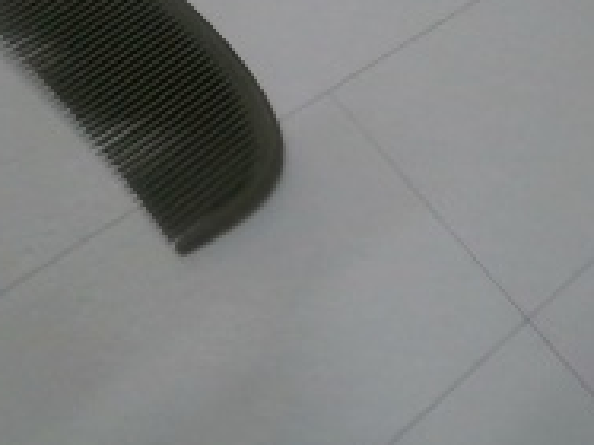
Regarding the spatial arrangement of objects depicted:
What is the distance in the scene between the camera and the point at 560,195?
0.722 ft

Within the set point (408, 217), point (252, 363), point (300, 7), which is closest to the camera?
point (252, 363)

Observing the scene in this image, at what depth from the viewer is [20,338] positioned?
0.583ft

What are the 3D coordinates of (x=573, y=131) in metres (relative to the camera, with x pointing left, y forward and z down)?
(-0.092, 0.230, -0.030)

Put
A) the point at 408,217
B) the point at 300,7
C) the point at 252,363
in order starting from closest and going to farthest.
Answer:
the point at 252,363 → the point at 408,217 → the point at 300,7

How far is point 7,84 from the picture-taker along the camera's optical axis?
20.4cm

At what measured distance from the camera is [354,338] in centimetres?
19.2

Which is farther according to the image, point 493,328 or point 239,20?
point 239,20

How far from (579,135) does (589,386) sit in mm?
83

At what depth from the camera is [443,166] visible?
217 mm

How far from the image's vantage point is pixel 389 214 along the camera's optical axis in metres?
0.208

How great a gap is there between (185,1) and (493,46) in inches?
4.17

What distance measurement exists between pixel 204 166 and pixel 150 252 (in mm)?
31

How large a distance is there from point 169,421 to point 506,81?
15.4 centimetres

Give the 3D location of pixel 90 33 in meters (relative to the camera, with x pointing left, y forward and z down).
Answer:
(0.065, 0.214, -0.059)

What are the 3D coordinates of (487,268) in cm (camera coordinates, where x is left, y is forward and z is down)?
(-5.7, 20.7, 1.4)

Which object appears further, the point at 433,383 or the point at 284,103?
the point at 284,103

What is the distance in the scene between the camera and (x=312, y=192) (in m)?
0.207

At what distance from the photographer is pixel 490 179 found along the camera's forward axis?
0.717ft

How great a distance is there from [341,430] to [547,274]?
8.0 cm

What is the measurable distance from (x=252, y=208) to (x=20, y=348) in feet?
0.239

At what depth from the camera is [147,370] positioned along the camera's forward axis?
180 mm

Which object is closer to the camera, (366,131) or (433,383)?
(433,383)
